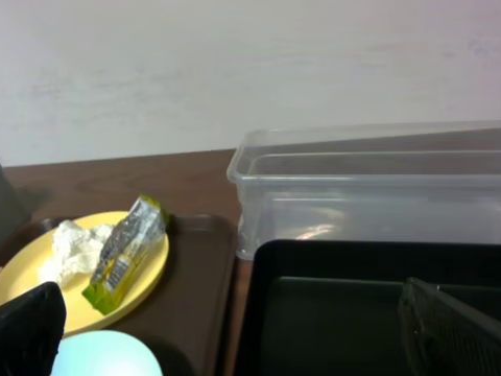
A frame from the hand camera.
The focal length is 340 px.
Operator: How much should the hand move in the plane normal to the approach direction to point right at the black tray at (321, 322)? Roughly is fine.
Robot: Go 0.08 m to the right and 0.15 m down.
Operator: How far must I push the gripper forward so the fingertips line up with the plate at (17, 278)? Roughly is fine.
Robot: About 0.22 m, forward only.
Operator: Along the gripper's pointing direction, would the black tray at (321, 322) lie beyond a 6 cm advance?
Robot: yes
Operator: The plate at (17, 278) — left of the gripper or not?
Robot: yes
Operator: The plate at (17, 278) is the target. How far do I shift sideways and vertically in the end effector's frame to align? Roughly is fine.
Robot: To center the plate at (17, 278) on the tool axis, the gripper moves 0.23 m to the left and 0.17 m down.
